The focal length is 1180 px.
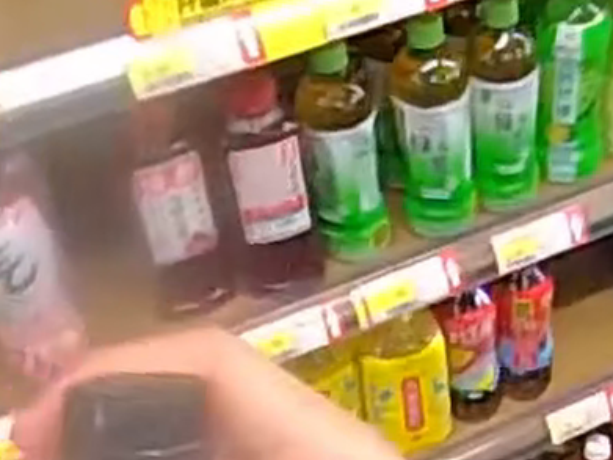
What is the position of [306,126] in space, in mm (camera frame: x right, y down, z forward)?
(1, -83, 967)

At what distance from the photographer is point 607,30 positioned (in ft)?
3.344

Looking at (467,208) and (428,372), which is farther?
(428,372)

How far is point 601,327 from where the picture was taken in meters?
1.352

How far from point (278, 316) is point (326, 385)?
0.145 meters

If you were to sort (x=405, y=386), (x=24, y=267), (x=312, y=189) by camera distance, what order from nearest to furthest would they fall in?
1. (x=24, y=267)
2. (x=312, y=189)
3. (x=405, y=386)

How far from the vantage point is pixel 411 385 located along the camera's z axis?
3.926 ft

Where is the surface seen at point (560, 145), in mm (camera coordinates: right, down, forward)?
(231, -78, 1063)

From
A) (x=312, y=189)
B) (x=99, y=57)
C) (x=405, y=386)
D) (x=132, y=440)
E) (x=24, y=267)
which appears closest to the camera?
(x=132, y=440)

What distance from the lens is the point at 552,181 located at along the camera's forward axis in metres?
1.075

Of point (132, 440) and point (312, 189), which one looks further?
point (312, 189)

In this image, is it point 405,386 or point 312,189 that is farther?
point 405,386

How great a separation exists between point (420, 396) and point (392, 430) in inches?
2.05

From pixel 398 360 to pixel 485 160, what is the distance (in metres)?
0.248

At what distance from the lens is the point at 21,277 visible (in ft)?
2.916

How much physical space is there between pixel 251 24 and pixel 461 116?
24.3 centimetres

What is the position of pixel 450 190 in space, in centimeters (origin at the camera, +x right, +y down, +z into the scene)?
(12.5, -3.4, 101.9)

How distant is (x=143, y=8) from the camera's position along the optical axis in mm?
791

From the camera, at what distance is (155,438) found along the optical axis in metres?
0.240

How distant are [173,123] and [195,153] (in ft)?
0.124

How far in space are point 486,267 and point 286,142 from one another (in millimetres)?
261

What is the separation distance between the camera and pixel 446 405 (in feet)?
4.037

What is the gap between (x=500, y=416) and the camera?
1.277 m
